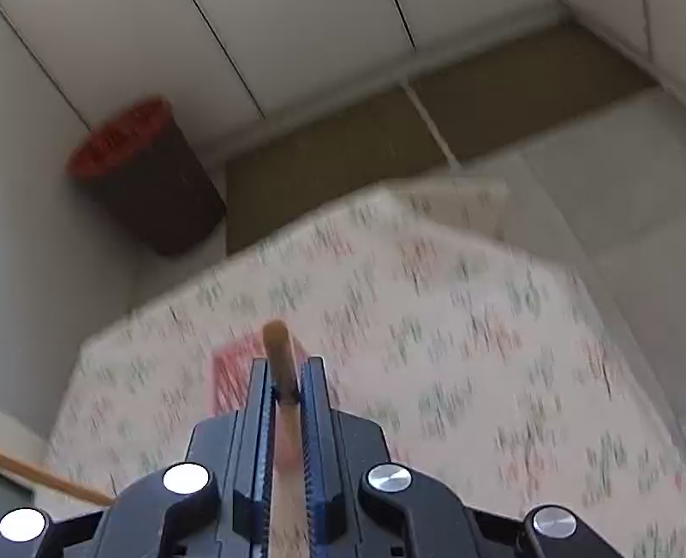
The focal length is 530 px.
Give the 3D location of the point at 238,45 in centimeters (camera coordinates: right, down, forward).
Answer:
(-22.9, -52.9, 109.7)

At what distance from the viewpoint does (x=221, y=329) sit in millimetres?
577

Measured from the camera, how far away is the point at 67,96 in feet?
3.591

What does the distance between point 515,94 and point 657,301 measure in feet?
1.955

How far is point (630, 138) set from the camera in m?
0.869

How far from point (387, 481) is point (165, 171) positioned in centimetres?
103.4

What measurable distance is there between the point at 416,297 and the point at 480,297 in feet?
0.209

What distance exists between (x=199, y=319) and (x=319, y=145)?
2.417ft

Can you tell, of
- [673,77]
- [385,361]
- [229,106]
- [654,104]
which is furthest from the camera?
[229,106]

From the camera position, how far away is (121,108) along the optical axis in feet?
3.787

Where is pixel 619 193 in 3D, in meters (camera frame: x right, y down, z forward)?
(0.478, -0.138, 0.810)

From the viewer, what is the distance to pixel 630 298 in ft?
2.270

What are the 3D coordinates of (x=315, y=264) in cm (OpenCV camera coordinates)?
(-3.0, -1.6, 57.8)

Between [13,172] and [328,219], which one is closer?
[328,219]

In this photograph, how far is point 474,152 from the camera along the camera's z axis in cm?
101.4

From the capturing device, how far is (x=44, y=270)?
869 mm

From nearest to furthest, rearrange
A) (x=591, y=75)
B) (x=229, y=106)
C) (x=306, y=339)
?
(x=306, y=339)
(x=591, y=75)
(x=229, y=106)

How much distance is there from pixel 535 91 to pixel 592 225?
412 millimetres

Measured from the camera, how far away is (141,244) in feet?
4.103

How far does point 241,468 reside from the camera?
87 millimetres

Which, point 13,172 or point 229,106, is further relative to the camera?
point 229,106

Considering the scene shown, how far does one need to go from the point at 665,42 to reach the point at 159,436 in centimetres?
101.6

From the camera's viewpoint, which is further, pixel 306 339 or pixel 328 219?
pixel 328 219
